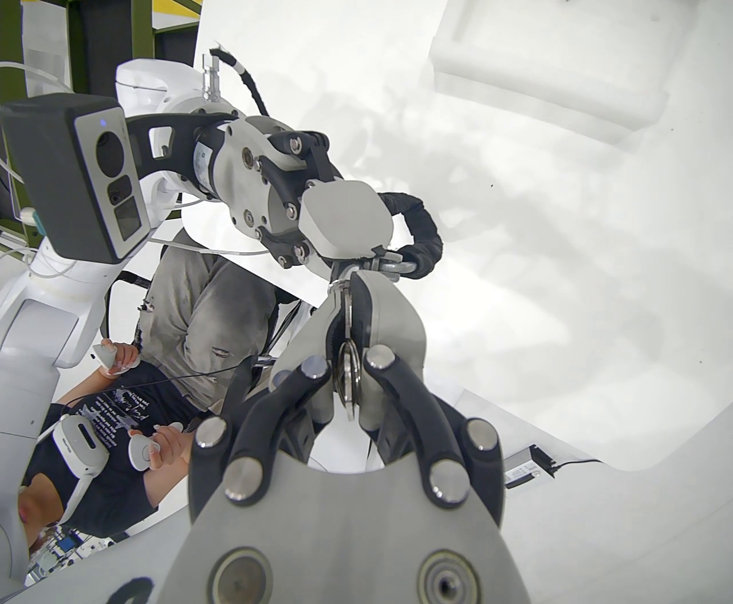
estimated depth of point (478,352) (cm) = 44.0
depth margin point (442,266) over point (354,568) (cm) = 37.2
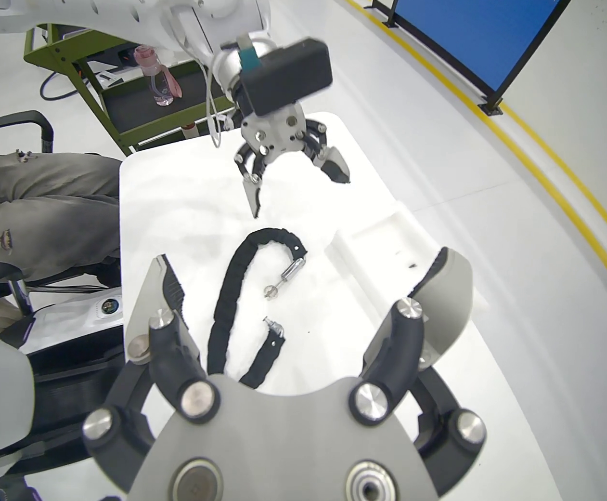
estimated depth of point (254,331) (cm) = 39.6
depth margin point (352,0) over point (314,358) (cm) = 216.8
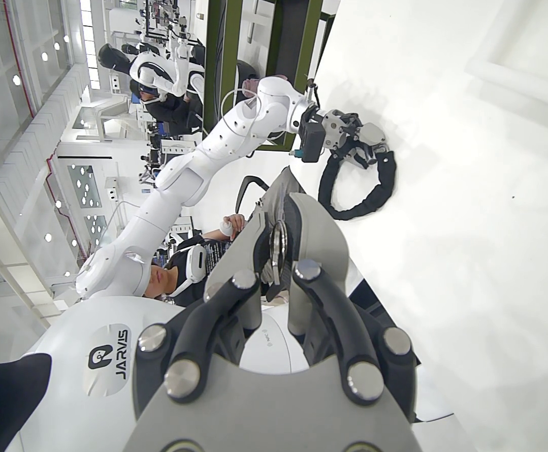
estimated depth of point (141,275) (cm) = 55.3
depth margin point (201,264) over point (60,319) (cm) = 60.2
